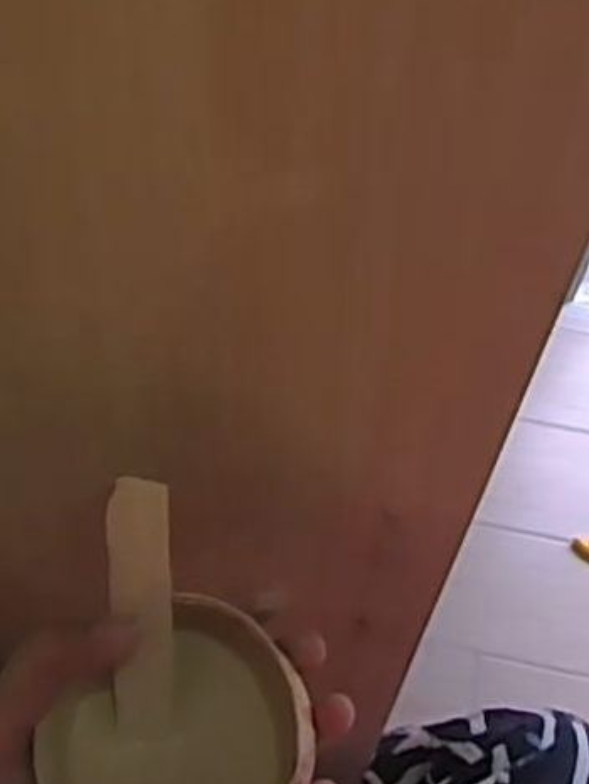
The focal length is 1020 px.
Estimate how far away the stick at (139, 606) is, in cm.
33.9
